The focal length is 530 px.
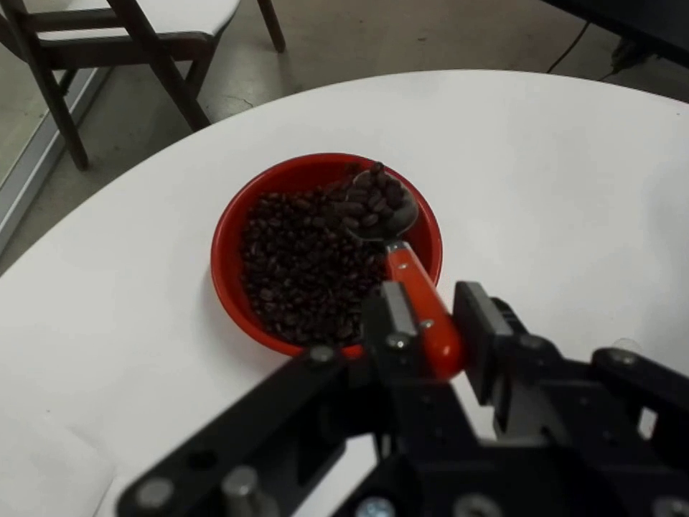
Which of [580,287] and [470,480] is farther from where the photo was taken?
[580,287]

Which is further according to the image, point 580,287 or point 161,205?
point 161,205

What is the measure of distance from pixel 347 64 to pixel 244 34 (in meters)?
0.340

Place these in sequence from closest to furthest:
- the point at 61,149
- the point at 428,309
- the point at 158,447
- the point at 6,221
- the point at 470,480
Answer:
the point at 470,480, the point at 428,309, the point at 158,447, the point at 6,221, the point at 61,149

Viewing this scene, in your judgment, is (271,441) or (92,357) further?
(92,357)

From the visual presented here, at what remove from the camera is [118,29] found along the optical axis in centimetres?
100.1

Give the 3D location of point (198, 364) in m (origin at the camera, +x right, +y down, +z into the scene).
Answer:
(-0.111, 0.081, 0.398)

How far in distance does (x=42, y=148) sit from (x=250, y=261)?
126.6cm

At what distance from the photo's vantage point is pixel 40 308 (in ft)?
1.387

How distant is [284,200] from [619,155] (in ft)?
0.955

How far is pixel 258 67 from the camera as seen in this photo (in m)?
1.503

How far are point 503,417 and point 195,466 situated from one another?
0.075 m

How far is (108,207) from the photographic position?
0.463 meters

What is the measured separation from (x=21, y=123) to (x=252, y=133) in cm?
138.3

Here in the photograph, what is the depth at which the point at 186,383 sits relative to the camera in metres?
0.392

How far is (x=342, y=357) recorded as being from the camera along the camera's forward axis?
0.388 ft

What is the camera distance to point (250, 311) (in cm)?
38.1

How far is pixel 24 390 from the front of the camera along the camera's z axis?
39.4 centimetres

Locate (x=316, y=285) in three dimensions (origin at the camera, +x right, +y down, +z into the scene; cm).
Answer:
(-2.1, 2.0, 39.9)

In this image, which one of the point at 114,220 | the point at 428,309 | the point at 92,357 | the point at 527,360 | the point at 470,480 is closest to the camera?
the point at 470,480

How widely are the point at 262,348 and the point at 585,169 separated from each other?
0.310 meters

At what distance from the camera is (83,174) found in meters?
1.353

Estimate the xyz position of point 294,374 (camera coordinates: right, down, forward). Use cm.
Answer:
(-1.1, 2.5, 11.2)
